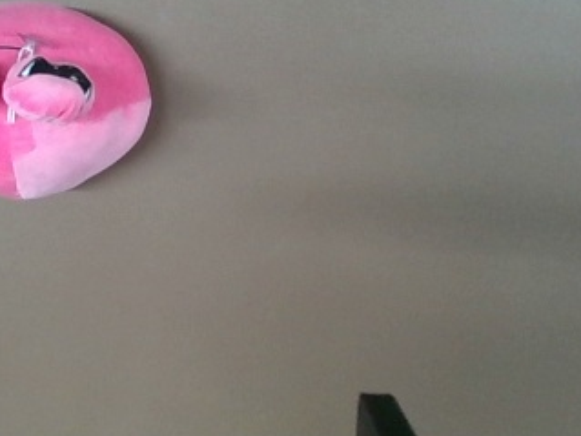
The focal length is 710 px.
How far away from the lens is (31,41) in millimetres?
446

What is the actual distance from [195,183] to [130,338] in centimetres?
16.4

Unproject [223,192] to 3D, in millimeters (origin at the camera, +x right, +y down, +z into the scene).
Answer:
(-59, -22, 615)

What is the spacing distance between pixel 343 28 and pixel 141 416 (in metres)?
0.407

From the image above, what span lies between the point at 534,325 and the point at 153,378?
1.144 ft

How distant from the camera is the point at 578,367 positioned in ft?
2.237

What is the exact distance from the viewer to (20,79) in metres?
0.407

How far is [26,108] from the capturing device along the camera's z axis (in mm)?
406

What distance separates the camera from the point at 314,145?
0.605 m

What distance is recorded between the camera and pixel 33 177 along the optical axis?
0.482 meters

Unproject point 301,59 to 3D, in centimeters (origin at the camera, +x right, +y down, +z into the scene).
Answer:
(0.8, -13.1, 58.2)

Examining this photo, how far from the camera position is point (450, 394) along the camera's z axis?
0.685 metres

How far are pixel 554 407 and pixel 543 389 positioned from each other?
21mm

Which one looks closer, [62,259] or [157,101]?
[157,101]

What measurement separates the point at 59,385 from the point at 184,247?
19.0cm

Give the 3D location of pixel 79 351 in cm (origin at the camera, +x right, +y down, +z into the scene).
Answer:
(-20.0, 12.6, 65.7)

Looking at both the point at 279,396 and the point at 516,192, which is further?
the point at 279,396

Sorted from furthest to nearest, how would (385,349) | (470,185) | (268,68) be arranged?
(385,349) > (470,185) > (268,68)

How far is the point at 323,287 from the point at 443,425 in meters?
0.179

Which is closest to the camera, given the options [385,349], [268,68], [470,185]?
[268,68]

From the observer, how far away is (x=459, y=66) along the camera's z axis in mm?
591

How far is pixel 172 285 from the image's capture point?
2.100ft

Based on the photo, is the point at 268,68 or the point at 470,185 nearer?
the point at 268,68
